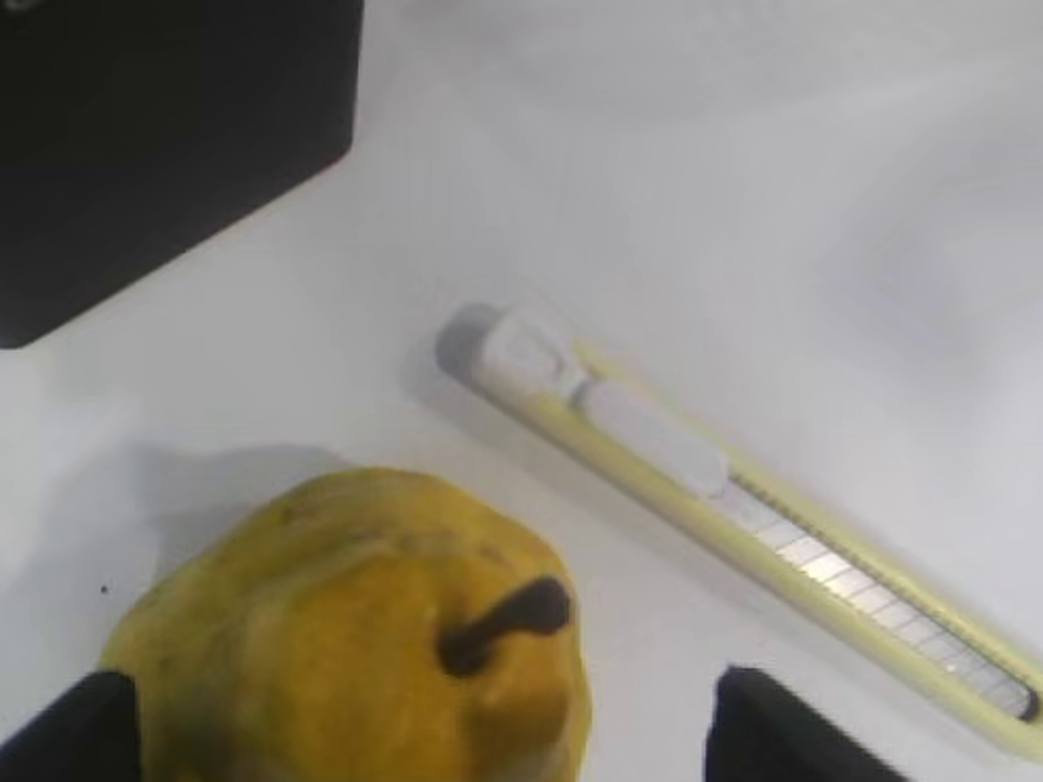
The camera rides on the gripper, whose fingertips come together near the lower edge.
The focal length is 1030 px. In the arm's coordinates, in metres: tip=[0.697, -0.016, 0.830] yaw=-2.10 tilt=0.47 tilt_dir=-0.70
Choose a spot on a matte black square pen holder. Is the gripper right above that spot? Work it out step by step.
Matte black square pen holder: at (47, 127)
Where the gripper would land: (424, 746)
Error right in the image ≈ -0.046 m
Error up in the image ≈ 0.072 m
Image right, in the arm's axes = (cos(yaw), sin(yaw)) = (cos(-2.10), sin(-2.10)) = (-0.505, -0.863)
Image up, in the arm's axes = (-sin(yaw), cos(yaw)) = (0.863, -0.505)
Move = error right · image right + error up · image up = -0.046 · (-0.505, -0.863) + 0.072 · (0.863, -0.505) = (0.085, 0.003) m
Target = tip + move = (0.697, -0.016) + (0.085, 0.003) = (0.782, -0.013) m
Distance to move = √(0.085² + 0.003²) = 0.085 m
Lined up (within 0.02 m)? 0.085 ≥ 0.02, so no
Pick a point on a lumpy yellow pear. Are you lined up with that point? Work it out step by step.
Lumpy yellow pear: at (363, 717)
Where the gripper would land: (424, 746)
Error right in the image ≈ -0.009 m
Error up in the image ≈ 0.007 m
Image right, in the arm's axes = (cos(yaw), sin(yaw)) = (cos(-2.10), sin(-2.10)) = (-0.505, -0.863)
Image up, in the arm's axes = (-sin(yaw), cos(yaw)) = (0.863, -0.505)
Move = error right · image right + error up · image up = -0.009 · (-0.505, -0.863) + 0.007 · (0.863, -0.505) = (0.011, 0.004) m
Target = tip + move = (0.697, -0.016) + (0.011, 0.004) = (0.708, -0.012) m
Distance to move = √(0.011² + 0.004²) = 0.012 m
Lined up (within 0.02 m)? 0.012 < 0.02, so yes
